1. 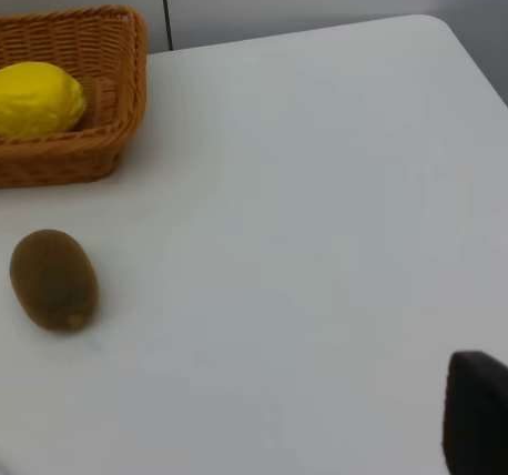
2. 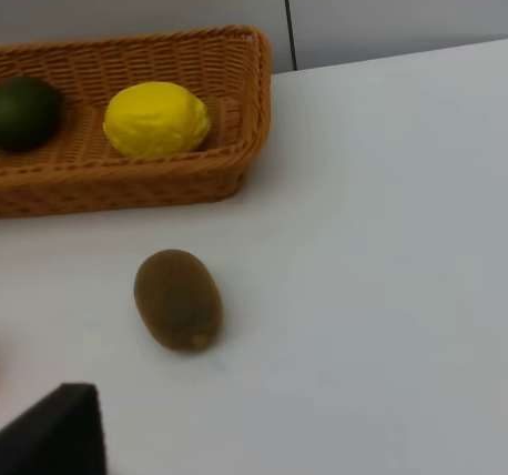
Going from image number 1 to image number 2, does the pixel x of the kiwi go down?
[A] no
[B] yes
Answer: [A]
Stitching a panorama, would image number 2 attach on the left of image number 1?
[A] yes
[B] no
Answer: [A]
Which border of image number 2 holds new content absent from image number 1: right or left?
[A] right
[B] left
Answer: [B]
